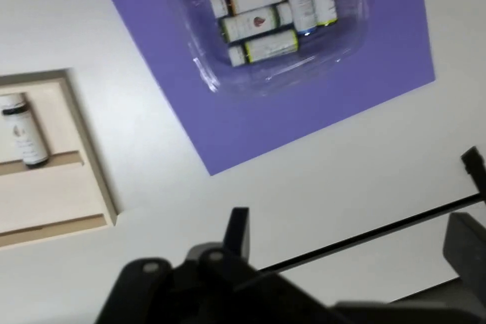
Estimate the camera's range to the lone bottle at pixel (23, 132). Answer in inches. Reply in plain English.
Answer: In camera coordinates, the lone bottle at pixel (23, 132) has a depth of 15.3 inches.
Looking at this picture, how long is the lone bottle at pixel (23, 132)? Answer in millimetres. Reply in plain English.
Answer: The estimate for the length of the lone bottle at pixel (23, 132) is 81 millimetres.
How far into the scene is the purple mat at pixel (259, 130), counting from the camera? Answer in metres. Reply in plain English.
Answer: The camera sees the purple mat at pixel (259, 130) at a depth of 0.472 metres.
